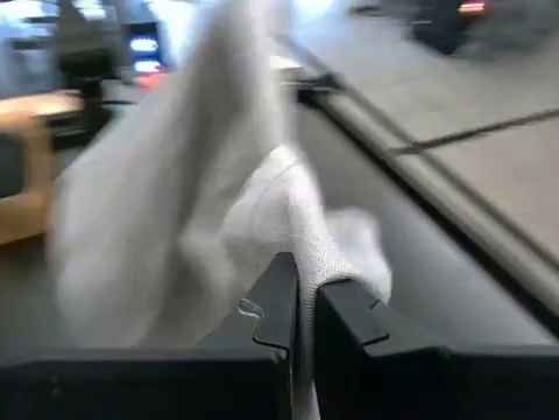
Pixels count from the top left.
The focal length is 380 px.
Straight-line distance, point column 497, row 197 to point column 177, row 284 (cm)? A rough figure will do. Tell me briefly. ~198 cm
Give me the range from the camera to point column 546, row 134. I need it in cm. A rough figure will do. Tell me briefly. Somewhere near 225 cm.
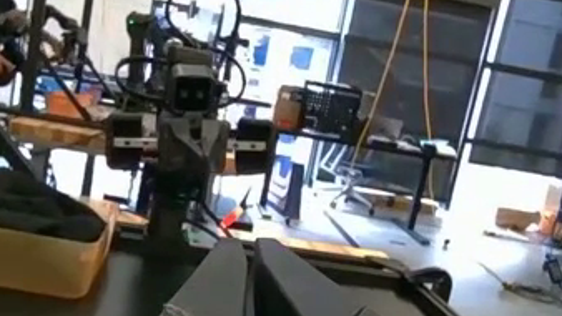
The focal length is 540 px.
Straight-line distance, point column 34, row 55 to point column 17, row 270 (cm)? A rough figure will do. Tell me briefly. ~158 cm
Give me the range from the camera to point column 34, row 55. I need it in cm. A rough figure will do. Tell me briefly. Somewhere near 190 cm.
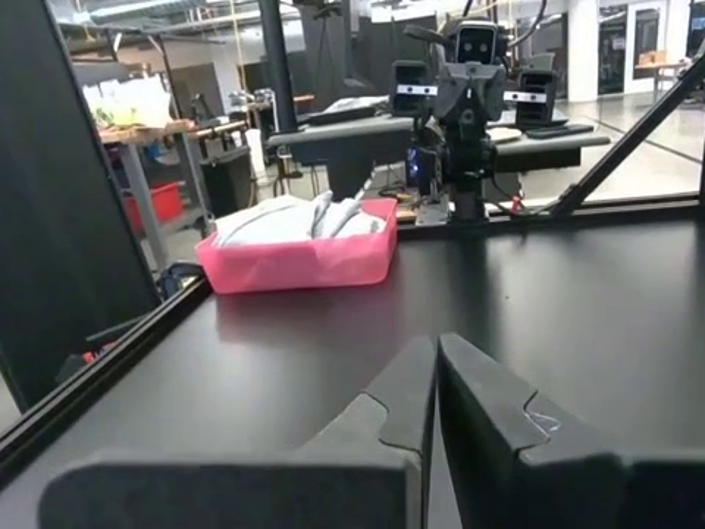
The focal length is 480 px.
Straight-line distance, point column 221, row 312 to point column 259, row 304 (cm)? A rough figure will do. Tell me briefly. ~5 cm
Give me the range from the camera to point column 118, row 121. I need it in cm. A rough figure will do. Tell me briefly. Somewhere near 289 cm.
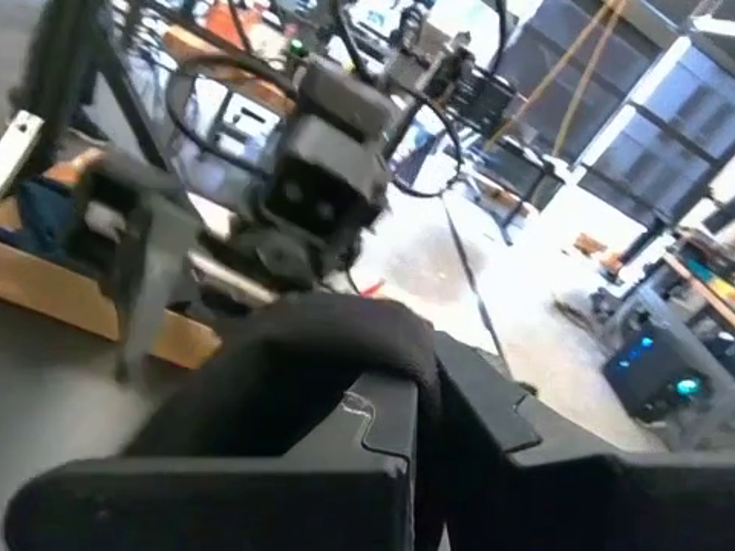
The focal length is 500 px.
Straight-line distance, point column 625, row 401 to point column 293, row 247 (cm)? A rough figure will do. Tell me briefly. ~342 cm
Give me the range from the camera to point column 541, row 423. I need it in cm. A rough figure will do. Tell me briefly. Somewhere near 7 cm.
